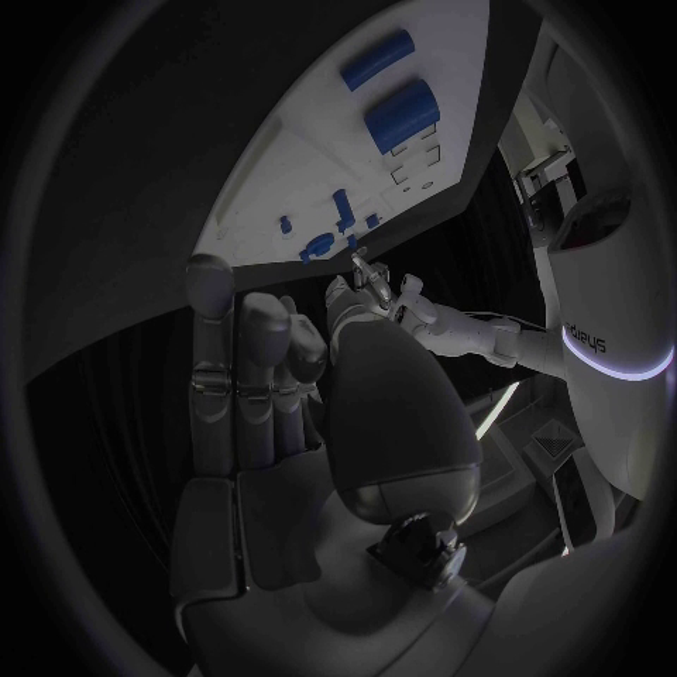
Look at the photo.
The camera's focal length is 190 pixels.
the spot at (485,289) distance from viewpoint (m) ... 1.113
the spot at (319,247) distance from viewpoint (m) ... 0.358
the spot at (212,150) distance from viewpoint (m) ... 0.100
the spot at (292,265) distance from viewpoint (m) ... 0.454
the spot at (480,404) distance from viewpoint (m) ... 1.760
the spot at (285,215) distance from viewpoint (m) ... 0.203
